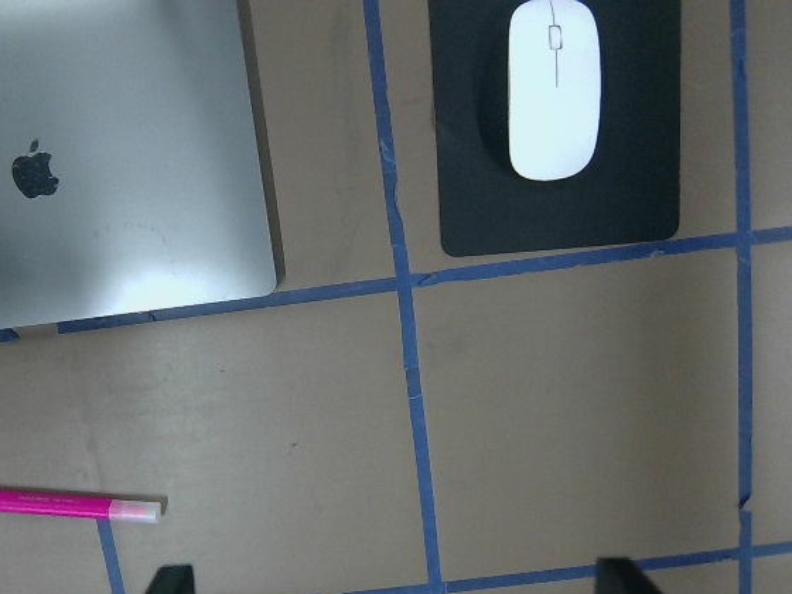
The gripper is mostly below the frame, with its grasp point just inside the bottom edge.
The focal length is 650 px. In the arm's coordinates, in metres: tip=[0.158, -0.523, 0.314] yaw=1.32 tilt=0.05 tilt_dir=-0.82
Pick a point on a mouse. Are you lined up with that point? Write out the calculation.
Mouse: at (555, 41)
Going straight down, the gripper lands at: (371, 361)
Error right in the image ≈ 0.118 m
Error up in the image ≈ 0.211 m
Image right, in the arm's axes = (cos(yaw), sin(yaw)) = (cos(1.32), sin(1.32)) = (0.248, 0.969)
Image up, in the arm's axes = (-sin(yaw), cos(yaw)) = (-0.969, 0.248)
Move = error right × image right + error up × image up = 0.118 × (0.248, 0.969) + 0.211 × (-0.969, 0.248) = (-0.175, 0.167) m
Target = tip + move = (0.158, -0.523) + (-0.175, 0.167) = (-0.017, -0.356) m
Length of the move = √((-0.175)² + 0.167²) = 0.242 m
Lined up (within 0.02 m)? 0.242 ≥ 0.02, so no
